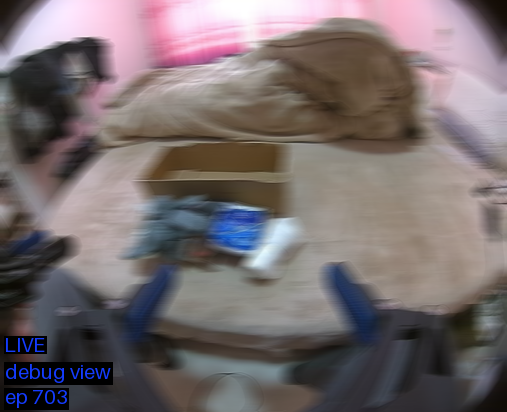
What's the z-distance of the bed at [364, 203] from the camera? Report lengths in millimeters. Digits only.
322
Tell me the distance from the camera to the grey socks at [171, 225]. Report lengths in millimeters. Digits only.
262
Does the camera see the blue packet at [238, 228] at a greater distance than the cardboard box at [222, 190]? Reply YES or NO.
NO
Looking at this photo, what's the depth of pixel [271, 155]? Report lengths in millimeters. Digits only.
369
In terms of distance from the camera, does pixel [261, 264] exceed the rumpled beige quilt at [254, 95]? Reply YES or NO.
NO
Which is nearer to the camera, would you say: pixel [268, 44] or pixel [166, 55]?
pixel [268, 44]
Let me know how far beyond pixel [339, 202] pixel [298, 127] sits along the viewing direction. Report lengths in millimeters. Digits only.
157
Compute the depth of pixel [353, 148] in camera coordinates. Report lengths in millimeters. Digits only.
467
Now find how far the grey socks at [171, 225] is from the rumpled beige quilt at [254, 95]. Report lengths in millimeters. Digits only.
378
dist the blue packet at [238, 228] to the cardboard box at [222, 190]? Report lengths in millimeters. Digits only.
71
